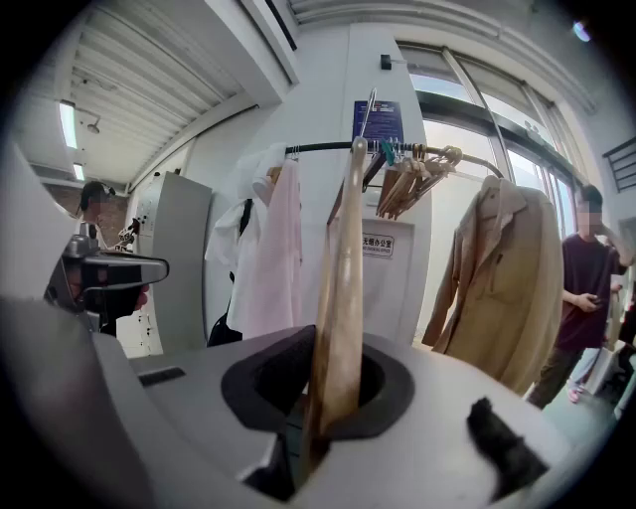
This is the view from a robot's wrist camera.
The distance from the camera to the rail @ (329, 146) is 19.4 in.
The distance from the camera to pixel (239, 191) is 20.4 in.
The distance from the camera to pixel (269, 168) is 13.1 in.
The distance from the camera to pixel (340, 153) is 30.5 in.
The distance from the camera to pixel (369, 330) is 28.9 in.
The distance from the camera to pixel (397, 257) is 27.8 in.
